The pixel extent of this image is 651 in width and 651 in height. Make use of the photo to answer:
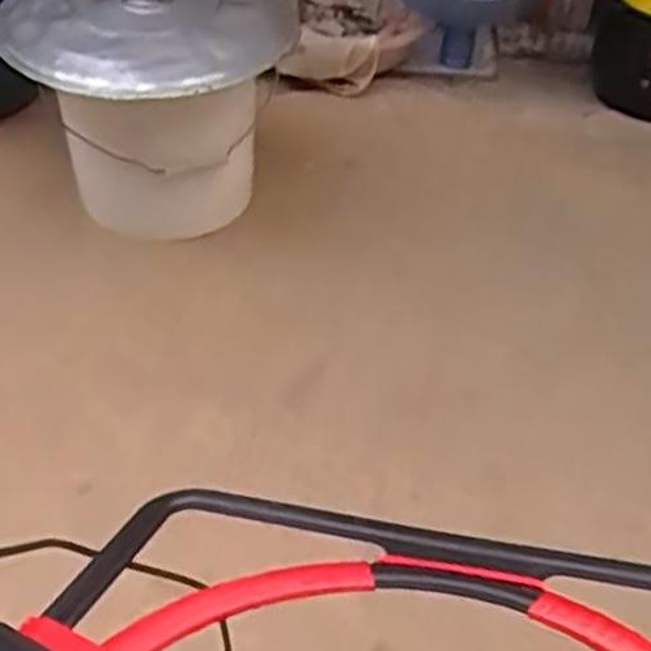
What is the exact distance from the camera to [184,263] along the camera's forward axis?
1.233 m

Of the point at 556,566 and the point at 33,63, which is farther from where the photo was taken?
the point at 33,63

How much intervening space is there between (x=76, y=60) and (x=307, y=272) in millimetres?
410

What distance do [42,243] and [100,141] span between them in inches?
8.94

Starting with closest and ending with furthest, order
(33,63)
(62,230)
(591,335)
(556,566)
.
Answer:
(556,566), (33,63), (591,335), (62,230)

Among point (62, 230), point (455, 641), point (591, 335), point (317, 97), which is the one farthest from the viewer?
point (317, 97)

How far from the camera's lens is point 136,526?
1.590 ft

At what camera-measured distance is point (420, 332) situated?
1195 mm

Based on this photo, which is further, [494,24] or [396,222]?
[494,24]

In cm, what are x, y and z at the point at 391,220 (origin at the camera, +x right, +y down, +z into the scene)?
(9.8, -15.6, 135.3)

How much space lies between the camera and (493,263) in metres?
1.272

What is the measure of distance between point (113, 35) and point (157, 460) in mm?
503

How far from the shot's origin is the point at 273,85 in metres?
1.482

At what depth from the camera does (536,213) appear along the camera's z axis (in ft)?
4.346

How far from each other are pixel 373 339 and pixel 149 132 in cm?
37.9

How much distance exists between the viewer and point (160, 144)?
3.713 ft

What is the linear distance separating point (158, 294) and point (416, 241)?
0.378 meters

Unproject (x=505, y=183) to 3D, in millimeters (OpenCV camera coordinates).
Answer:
(262, -206, 1327)

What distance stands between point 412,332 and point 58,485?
48.6cm

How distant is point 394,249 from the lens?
1310mm

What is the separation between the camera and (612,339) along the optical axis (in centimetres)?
114.5

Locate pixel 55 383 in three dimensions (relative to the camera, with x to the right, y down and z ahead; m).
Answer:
(-0.305, 0.065, 1.056)

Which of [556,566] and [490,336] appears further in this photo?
[490,336]
